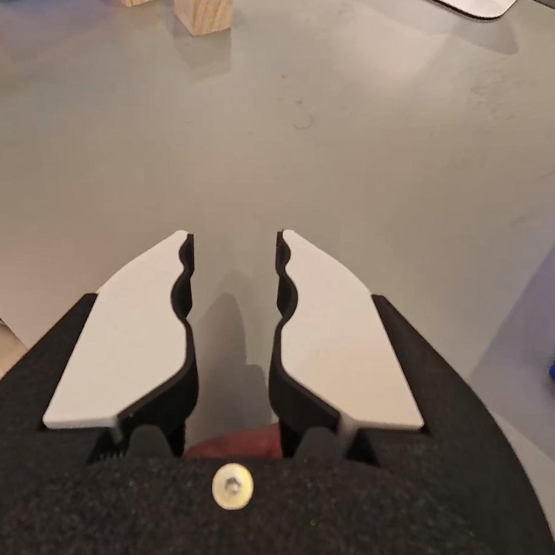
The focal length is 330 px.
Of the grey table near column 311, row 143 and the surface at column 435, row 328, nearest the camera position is the surface at column 435, row 328.
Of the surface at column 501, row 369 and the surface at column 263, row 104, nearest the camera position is the surface at column 501, row 369.
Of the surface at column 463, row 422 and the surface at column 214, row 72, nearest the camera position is the surface at column 463, row 422.
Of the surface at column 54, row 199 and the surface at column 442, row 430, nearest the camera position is the surface at column 442, row 430.
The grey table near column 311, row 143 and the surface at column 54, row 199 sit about 179 millimeters from each other.
